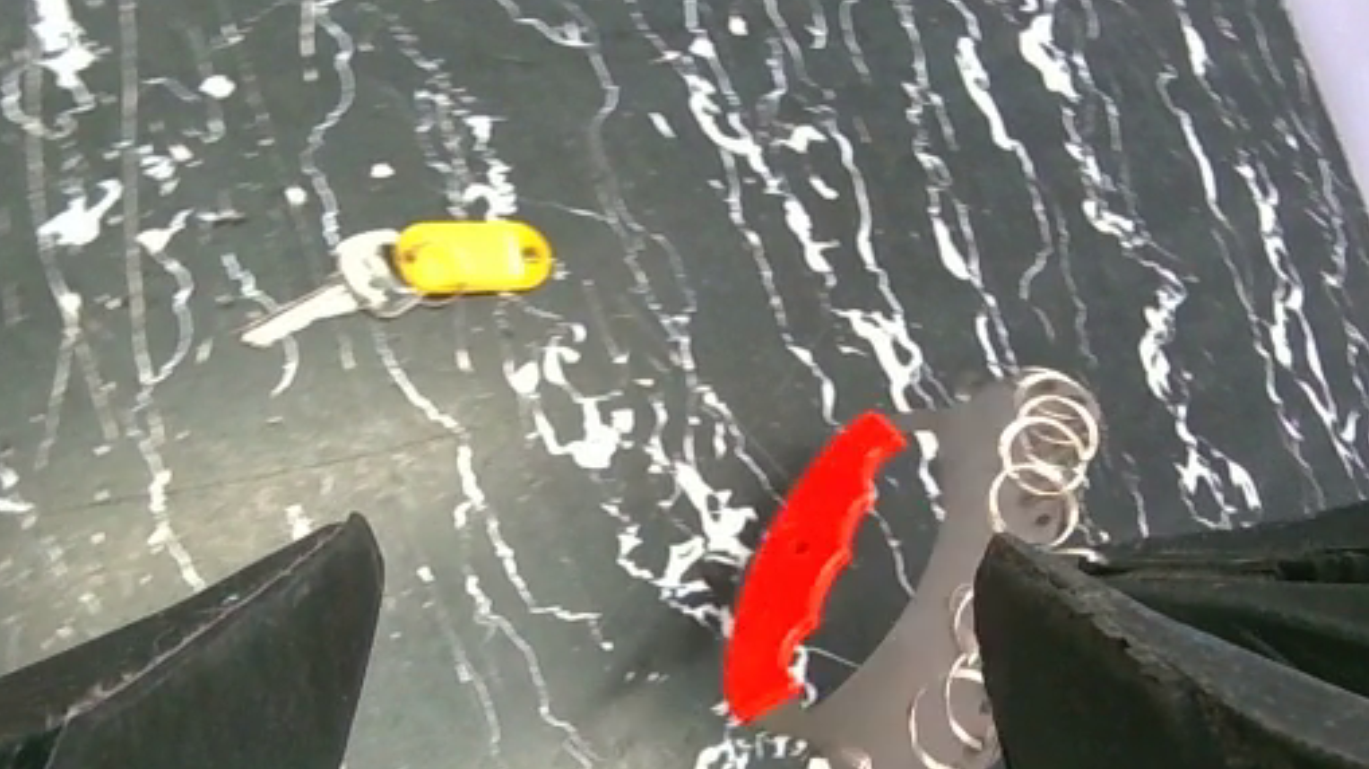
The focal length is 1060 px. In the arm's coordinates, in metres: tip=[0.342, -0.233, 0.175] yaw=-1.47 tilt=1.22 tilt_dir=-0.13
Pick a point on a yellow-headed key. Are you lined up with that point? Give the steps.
Yellow-headed key: pixel (442, 259)
Spot straight below the gripper: (367, 634)
Offset right in the image ≈ 0.010 m
Offset up in the image ≈ 0.108 m
Image right, in the arm's axes = (cos(yaw), sin(yaw)) = (cos(-1.47), sin(-1.47)) = (0.101, -0.995)
Image up, in the arm's axes = (-sin(yaw), cos(yaw)) = (0.995, 0.101)
Move = offset right · image right + offset up · image up = 0.010 · (0.101, -0.995) + 0.108 · (0.995, 0.101) = (0.108, 0.001) m
New position = tip + move = (0.342, -0.233) + (0.108, 0.001) = (0.450, -0.232) m
Length of the move = √(0.108² + 0.001²) = 0.108 m
Lined up (within 0.02 m)? 0.108 ≥ 0.02, so no
